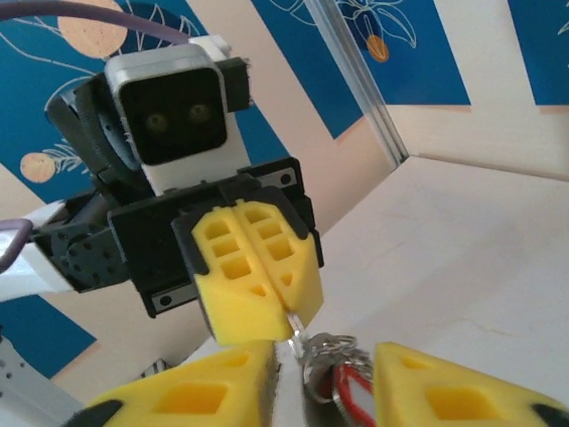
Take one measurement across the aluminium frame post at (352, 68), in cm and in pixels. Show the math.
Real size ≈ 5.2 cm
Edge pixels: (342, 74), (363, 63)
Apparent size = sqrt((363 - 342)^2 + (74 - 63)^2) = 24 px
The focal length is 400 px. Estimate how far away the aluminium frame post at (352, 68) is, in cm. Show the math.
Distance from the camera = focal length * real size / apparent size = 400 * 5.2 / 24 = 86.7 cm
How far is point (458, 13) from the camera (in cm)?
59.6
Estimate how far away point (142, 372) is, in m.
0.827
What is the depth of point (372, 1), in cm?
72.2
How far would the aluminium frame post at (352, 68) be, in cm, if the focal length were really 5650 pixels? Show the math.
Distance from the camera = focal length * real size / apparent size = 5650 * 5.2 / 24 = 1224.2 cm
